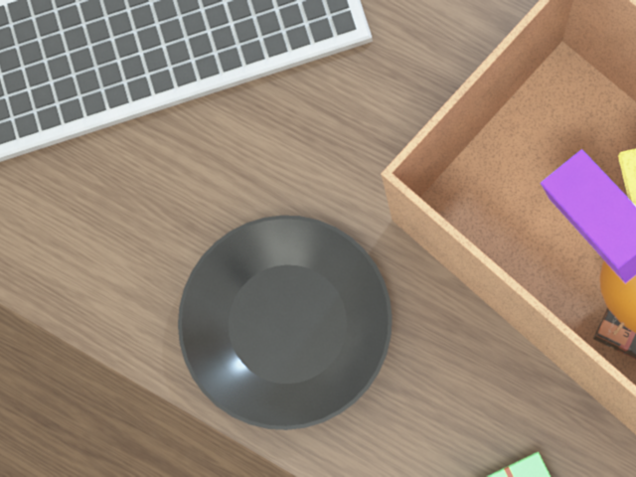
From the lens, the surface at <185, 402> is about 103.7 cm away.
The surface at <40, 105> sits 107.0 cm from the camera.
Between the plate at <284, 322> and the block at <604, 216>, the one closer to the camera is the block.
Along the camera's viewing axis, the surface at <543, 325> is 89.1 cm out.
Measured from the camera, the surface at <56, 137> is 106.9 cm away.
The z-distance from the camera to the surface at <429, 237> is 95.6 cm.
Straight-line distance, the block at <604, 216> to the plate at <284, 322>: 28.2 cm.
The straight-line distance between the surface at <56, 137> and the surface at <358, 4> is 26.3 cm.
